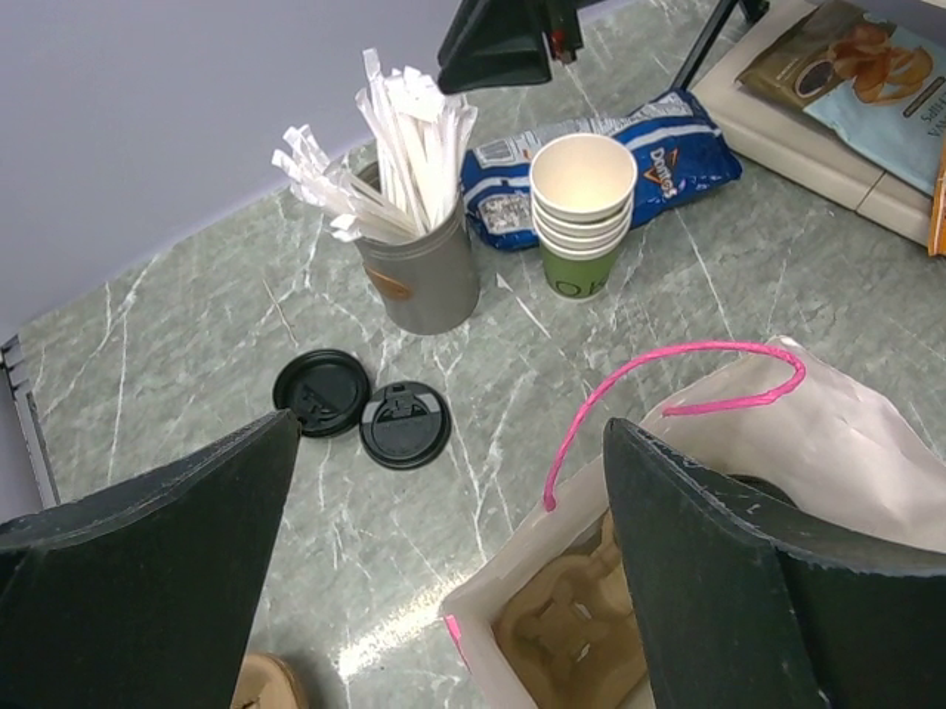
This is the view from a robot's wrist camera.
Looking at the image, how far left or right of the fingertips is the lid @ (405, 420)?
Left 6.0 cm
Could you work out how far sideways the hand needs to shift to line up with the brown cup carrier @ (566, 631)?
Right 8.0 cm
Question for the scene: gripper goes 3 cm ahead in its facing direction — is the brown cup carrier @ (566, 631) still beyond it?
Yep
